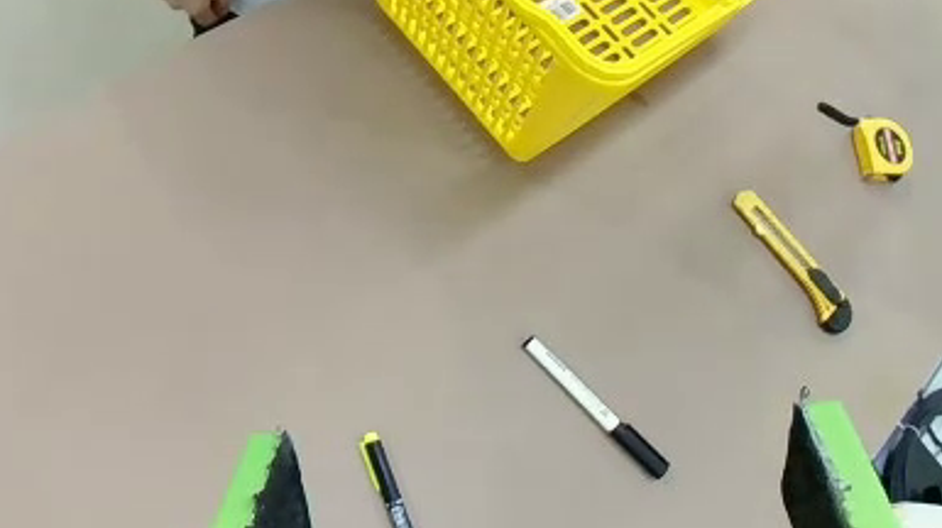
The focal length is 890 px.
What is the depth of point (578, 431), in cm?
59.7
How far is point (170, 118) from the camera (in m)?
0.625
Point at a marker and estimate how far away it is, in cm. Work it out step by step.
Position in the image: (593, 404)
Opposite edges: (529, 339), (664, 473)
Span in pixels = sqrt((664 - 529)^2 + (473 - 339)^2) = 190 px
Real span ≈ 13.7 cm
Depth = focal length * real span / span in pixels = 890 * 13.7 / 190 = 64.2 cm
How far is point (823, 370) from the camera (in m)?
0.673
